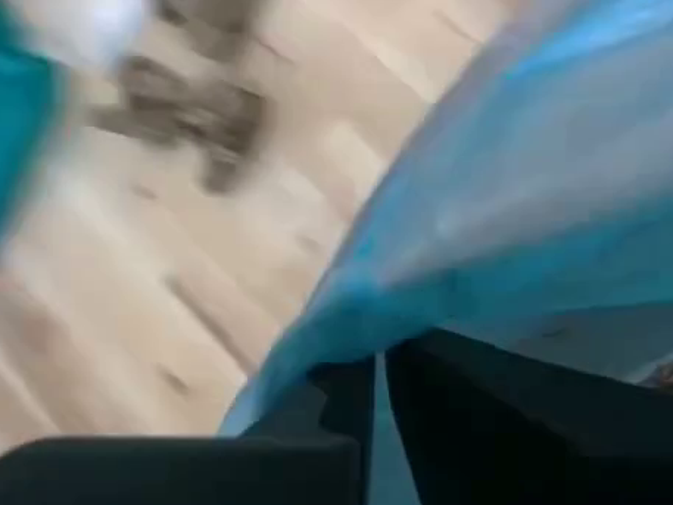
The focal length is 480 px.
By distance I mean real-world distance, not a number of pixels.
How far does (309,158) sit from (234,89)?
6.7 centimetres

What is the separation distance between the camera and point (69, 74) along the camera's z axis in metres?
0.35

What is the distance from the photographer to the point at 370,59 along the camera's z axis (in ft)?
0.98

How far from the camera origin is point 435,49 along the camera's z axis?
0.29m

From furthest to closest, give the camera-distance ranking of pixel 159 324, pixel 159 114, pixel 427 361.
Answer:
pixel 159 324 > pixel 159 114 > pixel 427 361

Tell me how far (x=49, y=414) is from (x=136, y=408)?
0.292ft

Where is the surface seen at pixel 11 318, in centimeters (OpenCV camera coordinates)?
(-27.4, 5.6, 39.4)

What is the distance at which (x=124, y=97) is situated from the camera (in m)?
0.31

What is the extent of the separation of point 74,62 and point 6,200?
121mm

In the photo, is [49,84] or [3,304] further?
[3,304]

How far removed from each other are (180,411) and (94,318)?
10.0 cm

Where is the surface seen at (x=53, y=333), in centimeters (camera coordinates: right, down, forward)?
(-23.1, 6.6, 38.4)

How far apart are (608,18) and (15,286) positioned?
465 mm

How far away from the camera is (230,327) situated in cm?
34.1

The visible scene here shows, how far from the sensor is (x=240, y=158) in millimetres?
326

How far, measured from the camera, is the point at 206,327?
346mm

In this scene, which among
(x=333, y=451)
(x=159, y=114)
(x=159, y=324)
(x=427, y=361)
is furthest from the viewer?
(x=159, y=324)

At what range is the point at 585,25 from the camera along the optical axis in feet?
0.88

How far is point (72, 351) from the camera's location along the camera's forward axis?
381 mm

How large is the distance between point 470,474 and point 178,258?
0.31 meters

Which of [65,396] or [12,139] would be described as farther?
[65,396]

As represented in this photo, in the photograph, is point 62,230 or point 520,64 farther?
point 62,230

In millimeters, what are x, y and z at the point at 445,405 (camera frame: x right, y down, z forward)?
(17, 23, 73)
